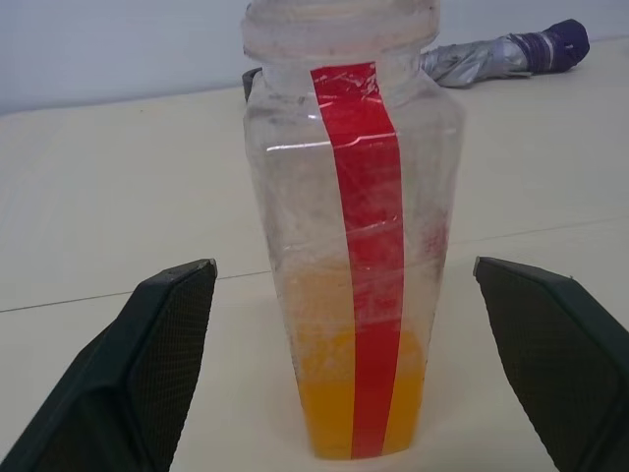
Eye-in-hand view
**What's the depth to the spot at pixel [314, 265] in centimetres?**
Close to 8.5 cm.

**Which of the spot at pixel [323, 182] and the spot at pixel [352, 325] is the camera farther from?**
It's the spot at pixel [352, 325].

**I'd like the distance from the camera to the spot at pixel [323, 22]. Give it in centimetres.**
6.7 cm from the camera.

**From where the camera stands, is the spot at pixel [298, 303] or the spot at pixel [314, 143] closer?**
That's the spot at pixel [314, 143].

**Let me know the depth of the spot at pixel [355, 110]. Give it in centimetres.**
The spot at pixel [355, 110] sits about 7.3 cm away.

